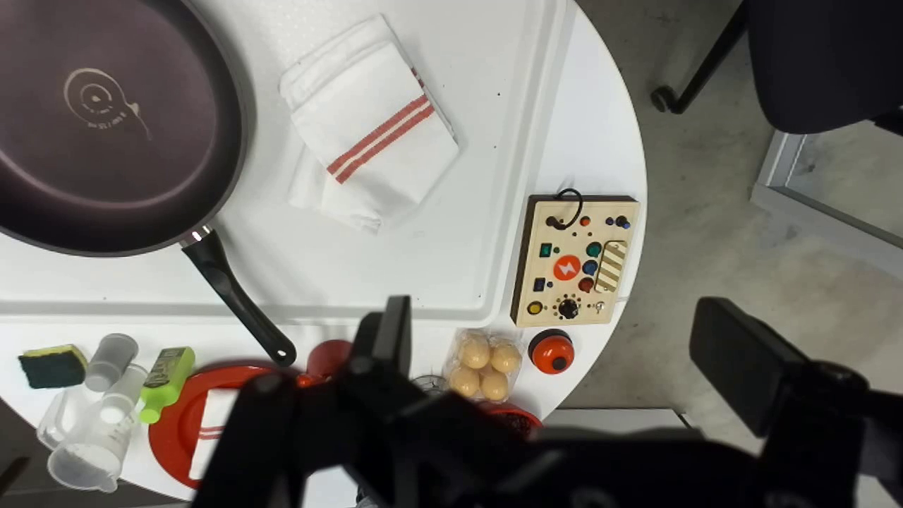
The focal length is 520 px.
**What is the true 3D distance from the wooden button board @ (572, 258) to the cloth @ (374, 129)? Use inches. Return JSON.**
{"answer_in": 12.6}

**How far does the camera sit from the cloth @ (374, 129)? Use inches. Return JSON.**
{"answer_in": 22.7}

**Tell me how far into the scene the wooden button board @ (572, 258) sits, measured from the camera. Use inches. Return JSON.**
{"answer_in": 28.1}

**What's the cloth @ (374, 129)'s width? Use inches. Return JSON.**
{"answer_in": 6.9}

